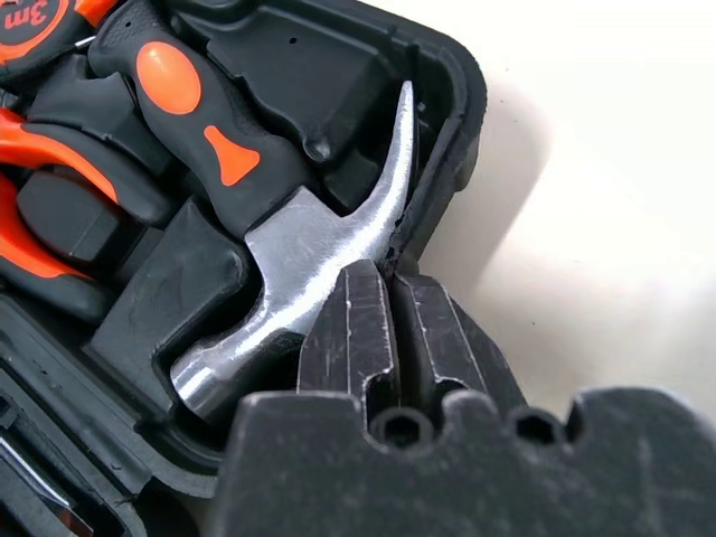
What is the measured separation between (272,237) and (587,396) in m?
0.071

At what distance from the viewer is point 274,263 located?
0.097 metres

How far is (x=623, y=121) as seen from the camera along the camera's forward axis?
0.118m

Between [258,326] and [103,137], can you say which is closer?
[258,326]

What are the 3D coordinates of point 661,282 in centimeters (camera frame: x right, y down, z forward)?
(7.4, 0.4, 10.7)

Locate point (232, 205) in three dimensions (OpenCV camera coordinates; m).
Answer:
(-0.028, -0.014, 0.103)

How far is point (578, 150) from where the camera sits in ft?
0.390

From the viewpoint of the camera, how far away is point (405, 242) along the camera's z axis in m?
0.092

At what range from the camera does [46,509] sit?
112 mm

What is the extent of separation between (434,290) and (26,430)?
0.383 ft

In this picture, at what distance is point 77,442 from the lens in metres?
0.115

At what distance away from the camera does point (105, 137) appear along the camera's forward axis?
0.452 feet

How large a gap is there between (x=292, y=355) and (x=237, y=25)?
0.090m

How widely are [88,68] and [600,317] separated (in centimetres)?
17.6

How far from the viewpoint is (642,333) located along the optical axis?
0.348 feet

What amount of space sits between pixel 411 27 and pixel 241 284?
69 mm

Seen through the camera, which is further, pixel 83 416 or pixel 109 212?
pixel 109 212

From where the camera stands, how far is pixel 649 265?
0.357 ft

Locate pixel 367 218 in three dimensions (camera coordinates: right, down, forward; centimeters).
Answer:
(0.3, -1.0, 9.5)

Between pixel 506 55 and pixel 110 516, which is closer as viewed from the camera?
pixel 110 516

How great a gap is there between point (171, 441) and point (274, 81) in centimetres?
8.8
